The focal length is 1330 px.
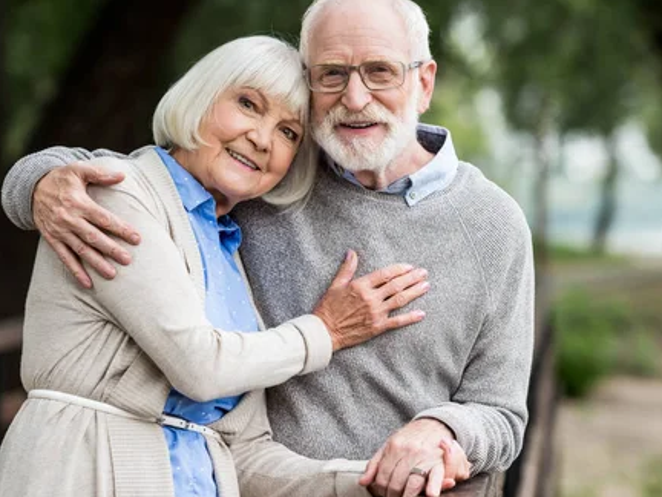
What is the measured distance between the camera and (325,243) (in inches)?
103

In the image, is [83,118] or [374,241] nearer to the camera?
[374,241]

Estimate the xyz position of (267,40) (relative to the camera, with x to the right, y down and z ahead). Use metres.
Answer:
(-0.12, -0.38, 2.46)

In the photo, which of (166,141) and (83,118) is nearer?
(166,141)

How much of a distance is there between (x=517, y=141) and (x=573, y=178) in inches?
434

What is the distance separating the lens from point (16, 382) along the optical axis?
24.8 feet

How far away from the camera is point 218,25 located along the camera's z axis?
374 inches

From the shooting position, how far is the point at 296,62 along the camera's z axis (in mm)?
2492

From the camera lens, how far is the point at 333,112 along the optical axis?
8.31 feet

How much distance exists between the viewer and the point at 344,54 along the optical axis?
8.32 feet

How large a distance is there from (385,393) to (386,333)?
0.38ft

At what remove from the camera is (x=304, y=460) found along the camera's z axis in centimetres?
250

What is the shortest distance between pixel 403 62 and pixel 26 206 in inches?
30.1

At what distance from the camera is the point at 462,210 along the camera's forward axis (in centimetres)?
258

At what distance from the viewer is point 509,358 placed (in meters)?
2.53

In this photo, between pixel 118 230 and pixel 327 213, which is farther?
pixel 327 213

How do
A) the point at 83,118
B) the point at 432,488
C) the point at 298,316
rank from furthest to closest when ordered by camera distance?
the point at 83,118
the point at 298,316
the point at 432,488

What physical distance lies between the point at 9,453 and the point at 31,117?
15.7m

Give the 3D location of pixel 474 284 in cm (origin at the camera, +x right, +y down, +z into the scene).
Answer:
(27, 7, 253)

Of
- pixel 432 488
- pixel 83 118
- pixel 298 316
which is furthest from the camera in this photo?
pixel 83 118

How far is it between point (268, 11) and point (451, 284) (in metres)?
6.99

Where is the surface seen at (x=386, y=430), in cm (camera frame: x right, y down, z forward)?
(11, 35, 256)

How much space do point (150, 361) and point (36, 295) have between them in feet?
0.76
